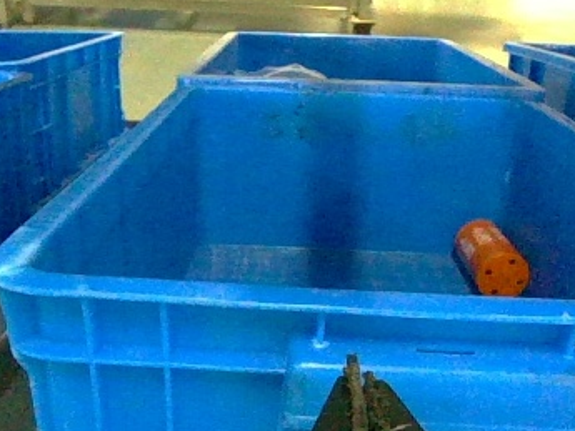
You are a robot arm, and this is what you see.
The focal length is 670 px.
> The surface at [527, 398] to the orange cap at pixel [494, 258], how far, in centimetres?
36.0
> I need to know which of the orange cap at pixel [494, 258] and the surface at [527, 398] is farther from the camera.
orange cap at pixel [494, 258]
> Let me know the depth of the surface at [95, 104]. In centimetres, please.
93.1
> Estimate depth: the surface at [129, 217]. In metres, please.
0.386
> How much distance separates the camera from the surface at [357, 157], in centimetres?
62.3
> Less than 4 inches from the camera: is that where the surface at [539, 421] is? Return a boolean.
false
